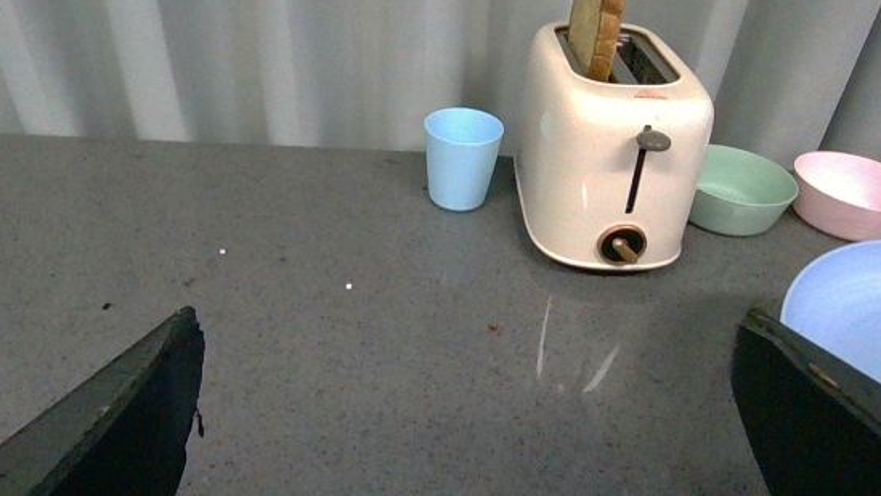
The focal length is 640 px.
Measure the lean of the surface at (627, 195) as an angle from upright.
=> 4°
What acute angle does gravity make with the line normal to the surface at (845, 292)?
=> 55°
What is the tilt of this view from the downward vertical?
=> 55°
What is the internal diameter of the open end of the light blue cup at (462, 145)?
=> 7.5 centimetres
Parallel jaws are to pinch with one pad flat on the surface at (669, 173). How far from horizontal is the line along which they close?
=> 3°
